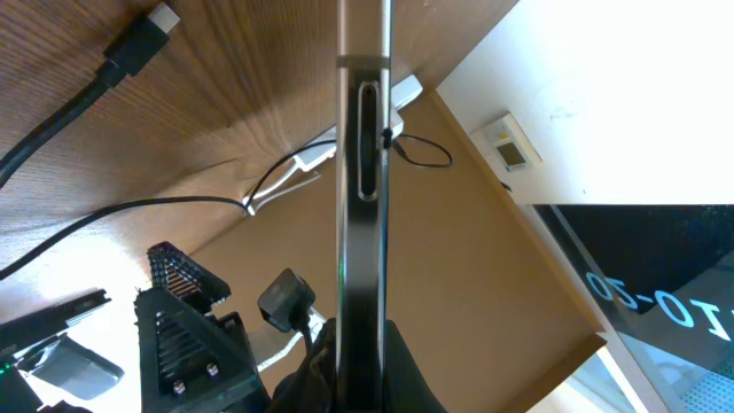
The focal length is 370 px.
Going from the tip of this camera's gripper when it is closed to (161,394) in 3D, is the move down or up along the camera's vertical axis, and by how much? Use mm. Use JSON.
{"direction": "down", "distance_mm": 78}

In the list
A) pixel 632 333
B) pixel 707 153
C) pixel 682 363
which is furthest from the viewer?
pixel 632 333

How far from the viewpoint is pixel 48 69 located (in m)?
0.12

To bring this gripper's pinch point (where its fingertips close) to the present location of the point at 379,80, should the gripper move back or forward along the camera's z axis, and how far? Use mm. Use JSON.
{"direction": "back", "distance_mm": 31}

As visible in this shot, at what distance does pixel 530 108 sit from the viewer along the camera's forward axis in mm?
676

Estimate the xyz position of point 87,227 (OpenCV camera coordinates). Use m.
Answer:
(-0.197, 0.014, 0.259)

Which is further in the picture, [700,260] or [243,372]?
[700,260]

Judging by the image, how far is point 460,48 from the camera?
24.29 inches

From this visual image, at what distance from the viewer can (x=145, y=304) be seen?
22.2 cm

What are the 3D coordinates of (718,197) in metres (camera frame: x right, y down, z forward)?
(0.448, -0.012, 0.471)

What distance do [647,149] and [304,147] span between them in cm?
47.2

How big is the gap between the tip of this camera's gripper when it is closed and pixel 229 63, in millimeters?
152

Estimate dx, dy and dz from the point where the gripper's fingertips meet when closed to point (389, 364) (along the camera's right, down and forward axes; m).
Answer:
(0.005, -0.005, -0.026)

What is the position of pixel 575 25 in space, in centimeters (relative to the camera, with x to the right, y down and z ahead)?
(27.3, -23.9, 48.5)

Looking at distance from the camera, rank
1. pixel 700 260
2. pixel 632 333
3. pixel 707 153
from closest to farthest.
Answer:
pixel 707 153 < pixel 700 260 < pixel 632 333

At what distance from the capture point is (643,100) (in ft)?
1.53

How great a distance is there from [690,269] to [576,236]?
0.989ft

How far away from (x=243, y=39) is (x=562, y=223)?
102.0cm

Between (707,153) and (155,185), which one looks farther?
(707,153)

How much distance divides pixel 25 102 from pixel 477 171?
0.95m

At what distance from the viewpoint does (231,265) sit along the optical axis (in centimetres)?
90.3

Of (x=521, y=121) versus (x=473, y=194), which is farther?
(x=473, y=194)

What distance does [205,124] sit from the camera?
0.23 m

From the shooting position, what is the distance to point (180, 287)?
0.32m

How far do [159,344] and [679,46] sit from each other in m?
0.55

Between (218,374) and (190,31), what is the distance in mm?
198

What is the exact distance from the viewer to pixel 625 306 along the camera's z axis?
925 mm
